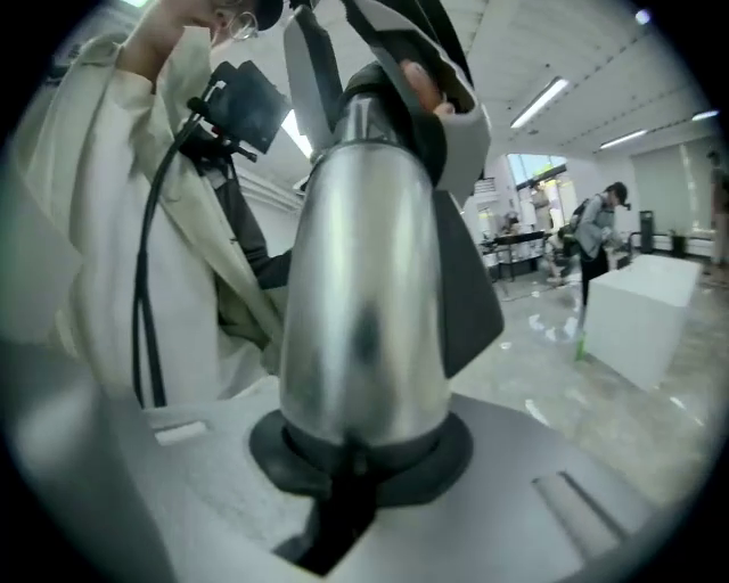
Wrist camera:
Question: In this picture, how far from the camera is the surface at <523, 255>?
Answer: about 265.3 cm

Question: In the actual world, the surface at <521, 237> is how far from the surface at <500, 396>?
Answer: about 304.5 cm

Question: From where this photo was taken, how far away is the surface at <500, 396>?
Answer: about 80.9 cm

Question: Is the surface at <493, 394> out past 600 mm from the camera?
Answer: yes

